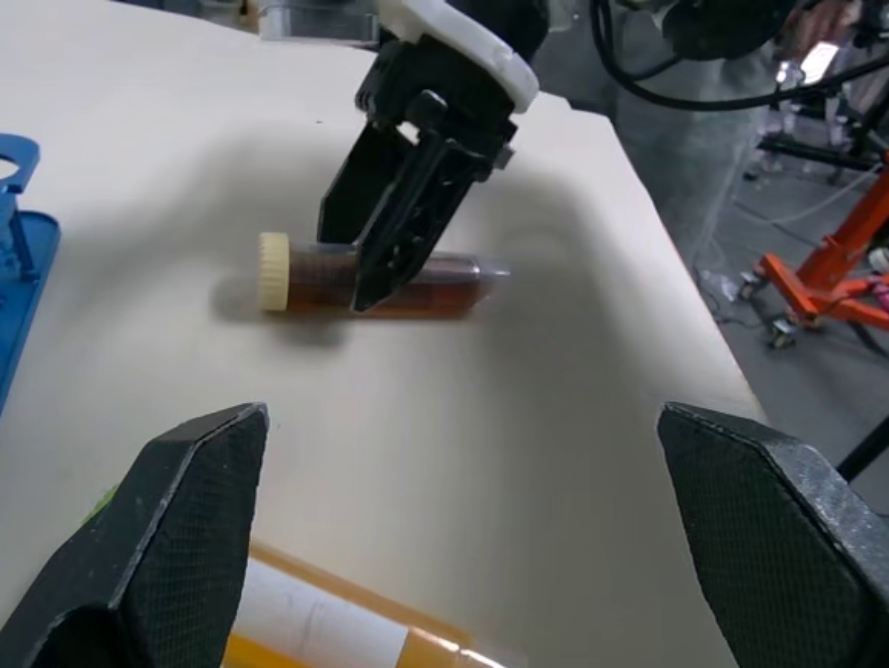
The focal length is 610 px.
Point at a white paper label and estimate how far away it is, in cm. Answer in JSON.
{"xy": [289, 616], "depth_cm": 14.6}
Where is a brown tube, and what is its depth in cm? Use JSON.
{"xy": [306, 277], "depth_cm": 25.8}
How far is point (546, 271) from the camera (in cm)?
32.8
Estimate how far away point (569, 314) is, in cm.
30.1
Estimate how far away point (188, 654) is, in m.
0.07
